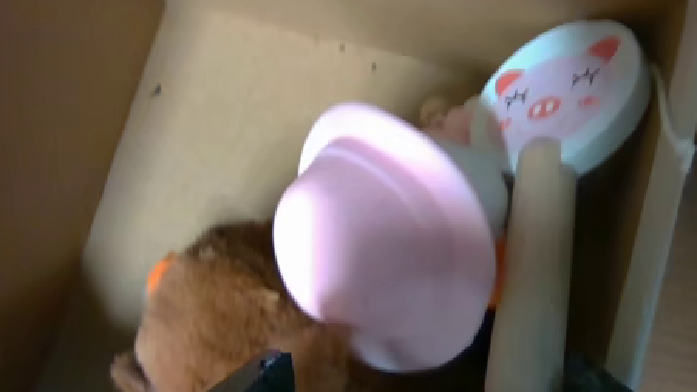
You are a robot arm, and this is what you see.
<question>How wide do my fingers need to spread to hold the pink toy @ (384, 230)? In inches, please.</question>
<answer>approx. 2.0 inches</answer>
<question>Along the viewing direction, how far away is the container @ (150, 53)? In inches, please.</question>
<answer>approx. 8.2 inches</answer>
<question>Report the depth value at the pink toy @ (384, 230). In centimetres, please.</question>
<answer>approx. 10.8 centimetres</answer>
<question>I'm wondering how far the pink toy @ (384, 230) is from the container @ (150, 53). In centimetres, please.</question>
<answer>approx. 16.1 centimetres</answer>
